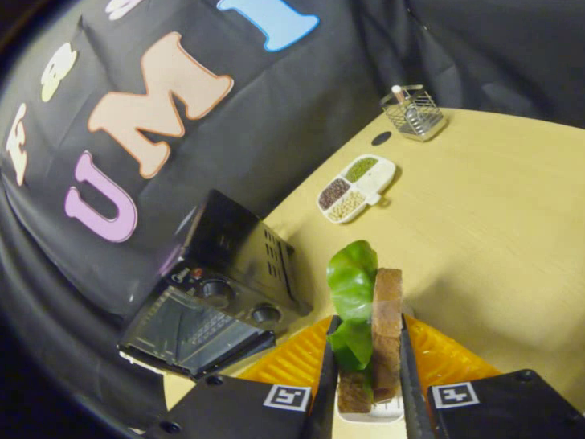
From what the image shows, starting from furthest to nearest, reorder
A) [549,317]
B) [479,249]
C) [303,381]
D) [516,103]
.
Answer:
[516,103] > [479,249] > [549,317] > [303,381]

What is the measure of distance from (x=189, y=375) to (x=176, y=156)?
1.911ft

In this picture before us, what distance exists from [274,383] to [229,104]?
0.667 meters

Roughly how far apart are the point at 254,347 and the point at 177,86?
0.666 metres

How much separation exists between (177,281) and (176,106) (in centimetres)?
53.4

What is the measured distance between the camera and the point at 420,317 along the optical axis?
0.213 m

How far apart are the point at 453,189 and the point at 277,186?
0.503 metres

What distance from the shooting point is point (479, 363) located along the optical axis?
68mm

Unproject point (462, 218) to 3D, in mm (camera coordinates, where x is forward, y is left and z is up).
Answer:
(252, -190, 1)

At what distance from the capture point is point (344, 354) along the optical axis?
0.321ft

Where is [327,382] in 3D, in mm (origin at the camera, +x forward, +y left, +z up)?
(78, -7, -67)

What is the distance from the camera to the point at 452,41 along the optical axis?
1.595 feet

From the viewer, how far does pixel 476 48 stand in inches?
17.46

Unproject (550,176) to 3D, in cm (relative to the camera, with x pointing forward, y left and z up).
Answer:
(17.8, -27.0, 5.5)

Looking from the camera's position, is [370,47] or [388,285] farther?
[370,47]

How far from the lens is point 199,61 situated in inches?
20.58

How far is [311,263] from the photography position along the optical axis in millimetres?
429

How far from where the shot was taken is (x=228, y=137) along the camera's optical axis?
2.098ft

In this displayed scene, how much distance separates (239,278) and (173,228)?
56.3cm

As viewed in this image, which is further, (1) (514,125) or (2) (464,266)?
(1) (514,125)

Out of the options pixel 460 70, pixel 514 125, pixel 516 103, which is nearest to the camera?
pixel 514 125

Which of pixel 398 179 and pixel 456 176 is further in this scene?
pixel 398 179

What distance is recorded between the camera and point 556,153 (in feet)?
0.594
